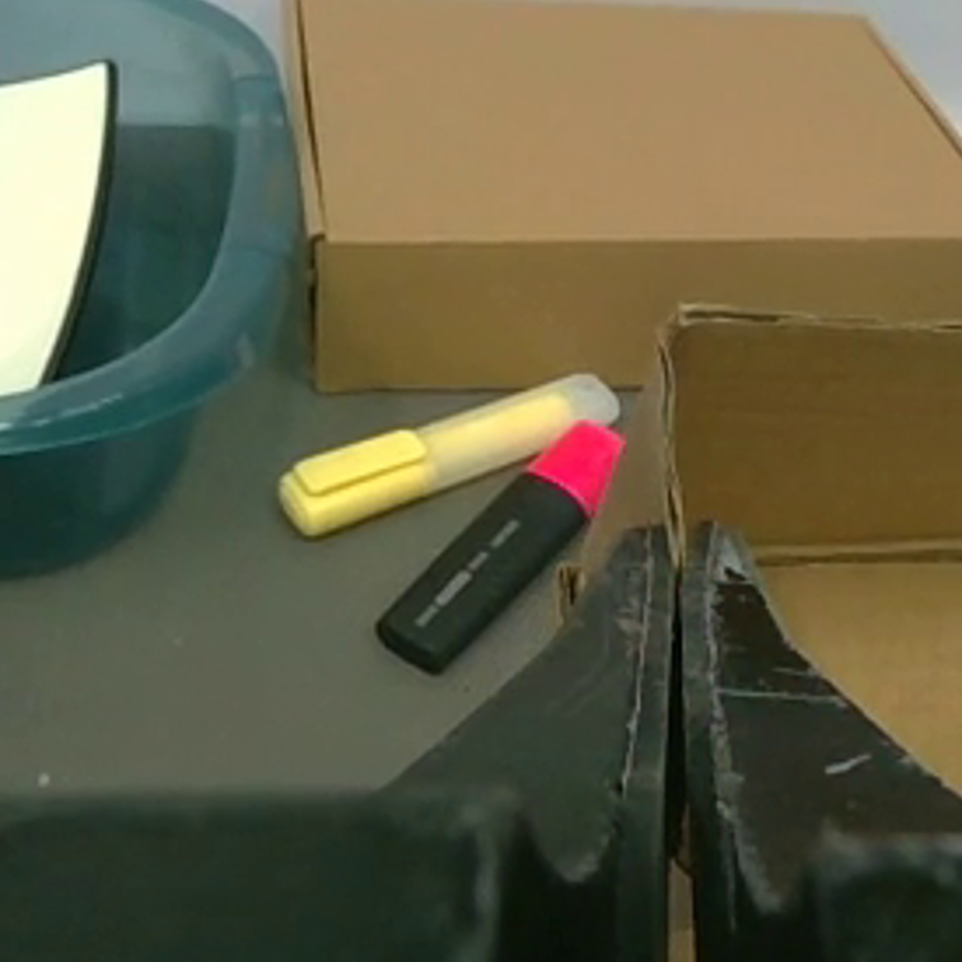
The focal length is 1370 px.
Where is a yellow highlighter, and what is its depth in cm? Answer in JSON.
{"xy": [341, 487], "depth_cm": 41.5}
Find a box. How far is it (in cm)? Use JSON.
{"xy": [533, 173], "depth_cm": 48.4}
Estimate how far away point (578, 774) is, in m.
0.08
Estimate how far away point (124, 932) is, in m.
0.03
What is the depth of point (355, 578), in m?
0.41
